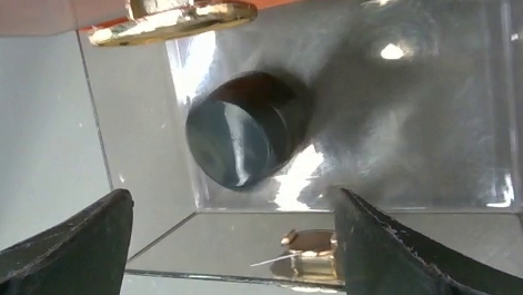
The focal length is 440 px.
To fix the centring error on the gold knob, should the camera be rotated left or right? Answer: Left.
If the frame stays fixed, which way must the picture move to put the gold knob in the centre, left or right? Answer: Right.
